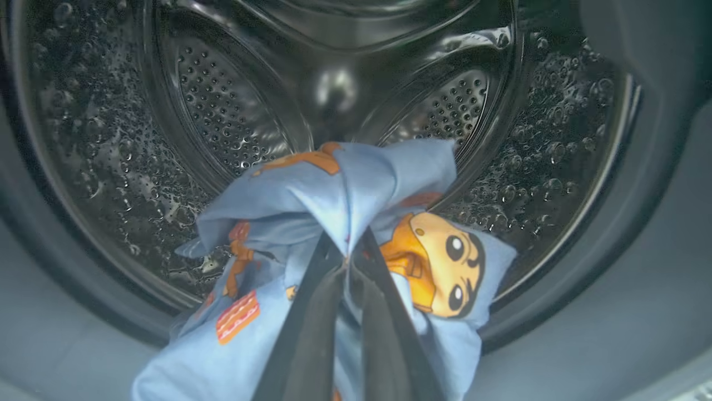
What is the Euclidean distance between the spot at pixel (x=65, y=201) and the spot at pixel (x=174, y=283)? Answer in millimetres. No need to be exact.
Approx. 100 millimeters
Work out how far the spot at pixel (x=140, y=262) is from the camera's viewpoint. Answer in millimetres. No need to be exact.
Approx. 223 millimeters
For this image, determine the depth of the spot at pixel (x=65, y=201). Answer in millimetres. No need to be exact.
Approx. 177 millimeters
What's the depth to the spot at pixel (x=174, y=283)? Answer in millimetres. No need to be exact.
Approx. 233 millimeters
